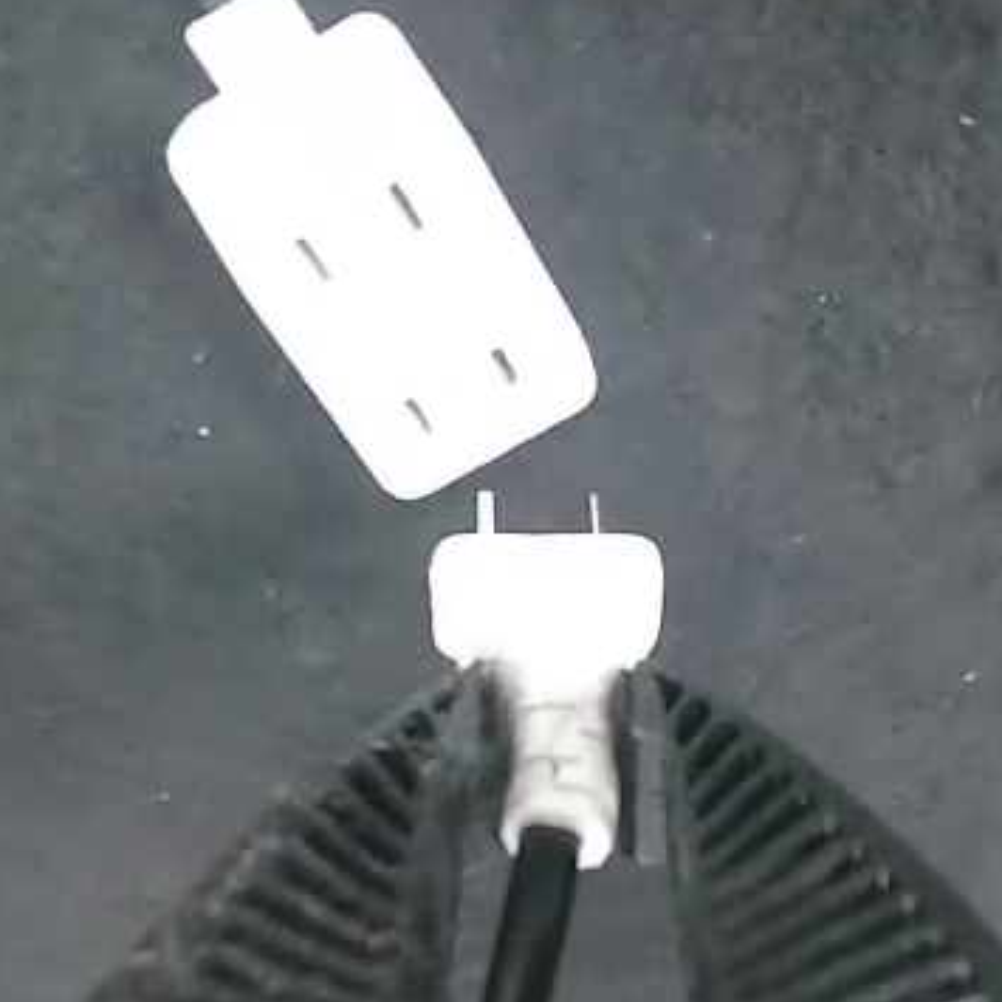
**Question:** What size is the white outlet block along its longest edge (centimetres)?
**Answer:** 5.8 cm.

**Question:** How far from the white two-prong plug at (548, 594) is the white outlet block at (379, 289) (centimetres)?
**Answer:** 4.0 cm.

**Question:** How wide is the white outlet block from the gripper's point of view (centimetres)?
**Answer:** 3.1 cm.

